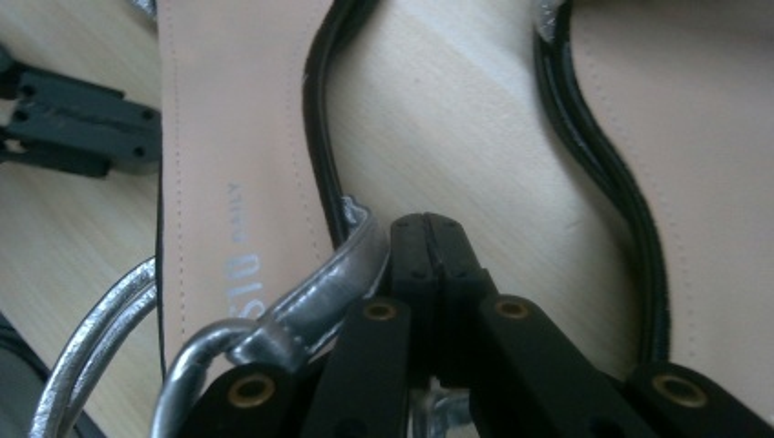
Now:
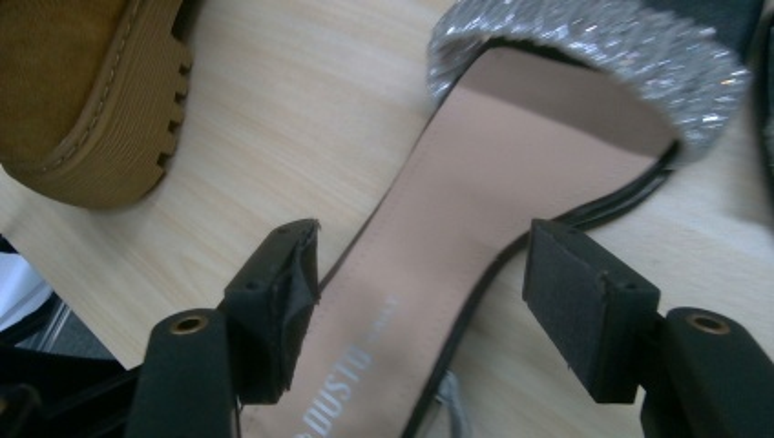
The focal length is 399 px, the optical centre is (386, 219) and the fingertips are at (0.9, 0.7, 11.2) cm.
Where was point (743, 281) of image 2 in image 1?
[487, 112]
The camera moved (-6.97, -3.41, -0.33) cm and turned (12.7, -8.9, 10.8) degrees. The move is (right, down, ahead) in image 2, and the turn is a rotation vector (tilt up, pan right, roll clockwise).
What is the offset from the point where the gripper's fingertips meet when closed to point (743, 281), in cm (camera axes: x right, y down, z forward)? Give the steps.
Match in image 1: (487, 112)
Lens distortion: small
With the camera's turn undone = (487, 112) rotated by (-12.7, 8.9, -10.8) degrees = (536, 177)
Disparity in x = 536 - 743 = -207 px
Pixels from centre = 536 - 386 = 150 px
Depth = (focal length × move right - pixels from centre × move ahead) / disparity = (399 × (-6.97) - 150 × (-0.33)) / (-207) = (-2781.03 - (-49.5)) / (-207) = -2731.53 / (-207) = 13.2 cm
Right of the camera ≈ 12.0 cm
Down from the camera ≈ 2.1 cm
From the fingertips = (right, down, depth) - fingertips = (12.0, 2.1, 13.2) - (0.9, 0.7, 11.2) = (11.1, 1.4, 2.0) cm
Between the fingers? no
